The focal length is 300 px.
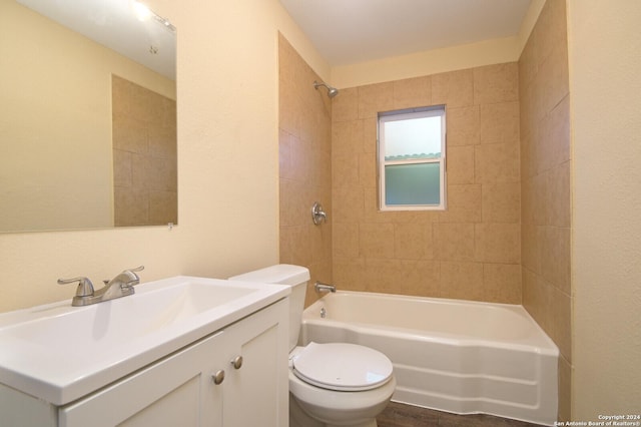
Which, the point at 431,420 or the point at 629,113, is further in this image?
the point at 431,420

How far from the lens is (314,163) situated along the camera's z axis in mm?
2469

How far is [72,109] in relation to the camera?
2.88ft

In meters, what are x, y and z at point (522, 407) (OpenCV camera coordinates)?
(1.11, 1.06, 1.62)

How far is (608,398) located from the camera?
1075mm

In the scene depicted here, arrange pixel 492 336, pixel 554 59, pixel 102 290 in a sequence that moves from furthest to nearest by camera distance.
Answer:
1. pixel 492 336
2. pixel 554 59
3. pixel 102 290

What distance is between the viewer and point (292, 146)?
211 cm

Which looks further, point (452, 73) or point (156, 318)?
point (452, 73)

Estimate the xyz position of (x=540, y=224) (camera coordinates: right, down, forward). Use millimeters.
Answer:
(1372, 66, 1850)

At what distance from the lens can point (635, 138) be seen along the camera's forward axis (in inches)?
35.9

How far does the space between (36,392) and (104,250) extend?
0.60 m

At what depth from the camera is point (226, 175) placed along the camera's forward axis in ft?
4.79

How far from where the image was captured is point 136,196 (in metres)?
1.05

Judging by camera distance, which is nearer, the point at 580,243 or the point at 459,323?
the point at 580,243

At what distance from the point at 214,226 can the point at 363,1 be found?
173 centimetres

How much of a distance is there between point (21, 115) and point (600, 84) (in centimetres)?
188

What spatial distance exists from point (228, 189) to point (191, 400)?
1009 millimetres

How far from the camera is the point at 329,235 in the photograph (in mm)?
2742

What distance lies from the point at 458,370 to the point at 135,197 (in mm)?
1835

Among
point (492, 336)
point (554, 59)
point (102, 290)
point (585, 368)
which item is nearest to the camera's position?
point (102, 290)

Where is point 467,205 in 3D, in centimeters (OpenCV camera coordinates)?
(122, -6, 246)

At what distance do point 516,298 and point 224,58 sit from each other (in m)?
2.61

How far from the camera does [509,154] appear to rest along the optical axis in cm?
235
